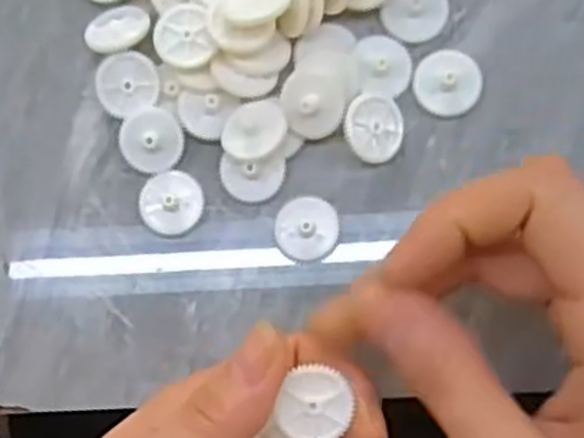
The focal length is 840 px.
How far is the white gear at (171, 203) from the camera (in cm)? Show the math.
Edge pixels: (171, 170), (171, 237)
True size ~ 2.2 cm
Size in the image = 237 - 170 = 67 px
Depth = focal length * true size / size in the image = 840 * 2.2 / 67 = 27.6 cm
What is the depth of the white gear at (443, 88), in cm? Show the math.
Edge pixels: (412, 84), (483, 84)
True size ~ 2.3 cm
Size in the image = 483 - 412 = 71 px
Depth = focal length * true size / size in the image = 840 * 2.3 / 71 = 27.2 cm
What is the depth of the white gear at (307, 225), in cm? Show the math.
Edge pixels: (305, 196), (305, 263)
True size ~ 2.2 cm
Size in the image = 263 - 196 = 67 px
Depth = focal length * true size / size in the image = 840 * 2.2 / 67 = 27.6 cm
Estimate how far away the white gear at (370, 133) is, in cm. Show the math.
Edge pixels: (373, 92), (373, 165)
True size ~ 2.4 cm
Size in the image = 165 - 92 = 73 px
Depth = focal length * true size / size in the image = 840 * 2.4 / 73 = 27.6 cm
